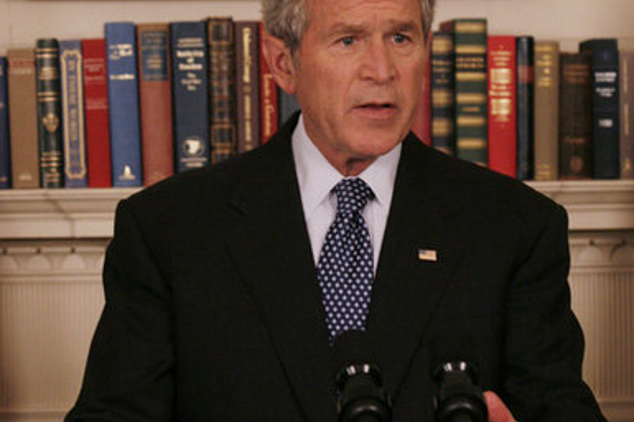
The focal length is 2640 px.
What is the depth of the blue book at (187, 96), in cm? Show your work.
Opposite edges: (187, 21), (193, 170)
True size ≈ 38.5 cm
Size in pixels = sqrt((193 - 187)^2 + (170 - 21)^2) = 149 px
Depth = focal length * true size / size in pixels = 2640 * 38.5 / 149 = 682.1 cm
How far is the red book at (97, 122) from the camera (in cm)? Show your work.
Opposite edges: (94, 38), (99, 188)
True size ≈ 39.0 cm
Size in pixels = sqrt((99 - 94)^2 + (188 - 38)^2) = 150 px
Depth = focal length * true size / size in pixels = 2640 * 39.0 / 150 = 686.4 cm
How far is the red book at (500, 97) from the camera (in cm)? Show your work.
Opposite edges: (502, 35), (502, 173)
True size ≈ 36.0 cm
Size in pixels = 173 - 35 = 138 px
Depth = focal length * true size / size in pixels = 2640 * 36.0 / 138 = 688.7 cm
